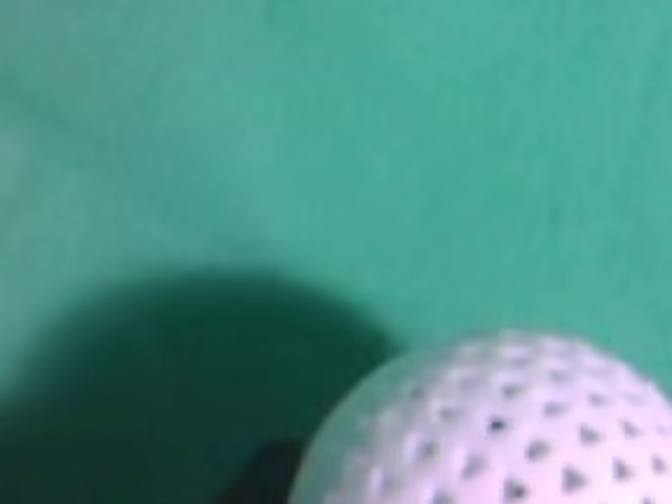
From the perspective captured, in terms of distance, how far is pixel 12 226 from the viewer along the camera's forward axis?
0.525 feet

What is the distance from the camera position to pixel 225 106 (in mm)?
152

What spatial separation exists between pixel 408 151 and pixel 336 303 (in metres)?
0.022

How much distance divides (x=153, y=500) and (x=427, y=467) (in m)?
0.071

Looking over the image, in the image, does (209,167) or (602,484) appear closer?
(602,484)

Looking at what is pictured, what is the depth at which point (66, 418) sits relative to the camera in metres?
0.160

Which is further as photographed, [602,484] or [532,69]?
[532,69]

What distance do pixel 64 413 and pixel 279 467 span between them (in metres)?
0.057

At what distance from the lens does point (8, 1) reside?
15.6 cm

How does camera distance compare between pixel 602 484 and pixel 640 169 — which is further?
pixel 640 169

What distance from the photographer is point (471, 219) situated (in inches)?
5.82

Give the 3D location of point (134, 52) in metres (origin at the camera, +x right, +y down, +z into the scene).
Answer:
(-0.026, -0.026, 0.154)

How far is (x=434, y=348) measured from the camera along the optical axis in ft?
0.359

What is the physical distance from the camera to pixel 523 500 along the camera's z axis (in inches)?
3.71

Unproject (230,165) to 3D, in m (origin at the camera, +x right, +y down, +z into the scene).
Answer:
(-0.014, -0.011, 0.153)

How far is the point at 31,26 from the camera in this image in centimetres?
15.6

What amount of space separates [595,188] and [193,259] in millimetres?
53

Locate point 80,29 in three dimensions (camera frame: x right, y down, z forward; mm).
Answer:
(-33, -29, 155)

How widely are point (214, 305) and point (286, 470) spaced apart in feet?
0.154

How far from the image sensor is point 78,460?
0.161 metres

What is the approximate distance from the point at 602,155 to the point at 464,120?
0.018m
